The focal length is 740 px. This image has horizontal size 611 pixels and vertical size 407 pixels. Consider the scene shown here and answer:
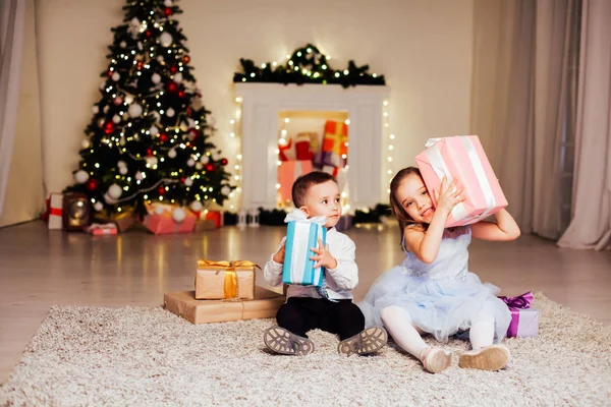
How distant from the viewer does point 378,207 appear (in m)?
6.88

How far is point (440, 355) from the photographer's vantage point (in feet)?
6.85

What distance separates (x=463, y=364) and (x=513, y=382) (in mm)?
184

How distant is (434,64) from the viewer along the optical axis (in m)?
7.21

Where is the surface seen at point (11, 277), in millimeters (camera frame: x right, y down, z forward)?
(-1461, 367, 3701)

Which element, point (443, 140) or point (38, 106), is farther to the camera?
point (38, 106)

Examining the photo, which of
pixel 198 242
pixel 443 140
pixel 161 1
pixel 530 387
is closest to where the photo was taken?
pixel 530 387

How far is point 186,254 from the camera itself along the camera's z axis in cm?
456

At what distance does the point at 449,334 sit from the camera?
2438 millimetres

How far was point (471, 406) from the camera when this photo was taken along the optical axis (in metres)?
1.84

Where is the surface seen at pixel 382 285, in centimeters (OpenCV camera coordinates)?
(27, 29, 262)

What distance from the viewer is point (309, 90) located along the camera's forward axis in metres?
6.80

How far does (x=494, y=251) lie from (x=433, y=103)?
2.75 meters

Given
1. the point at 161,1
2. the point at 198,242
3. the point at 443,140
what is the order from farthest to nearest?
the point at 161,1 → the point at 198,242 → the point at 443,140

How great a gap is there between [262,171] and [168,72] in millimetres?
1279

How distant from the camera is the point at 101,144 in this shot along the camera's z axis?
6.05 meters

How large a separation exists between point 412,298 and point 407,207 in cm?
31

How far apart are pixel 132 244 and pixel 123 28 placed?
6.86 feet

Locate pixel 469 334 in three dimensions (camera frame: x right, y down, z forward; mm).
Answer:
(515, 409, 2328)

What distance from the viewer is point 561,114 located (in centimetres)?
534

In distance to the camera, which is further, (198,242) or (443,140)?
(198,242)

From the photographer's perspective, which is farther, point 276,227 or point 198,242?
point 276,227

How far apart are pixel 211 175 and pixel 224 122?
883mm
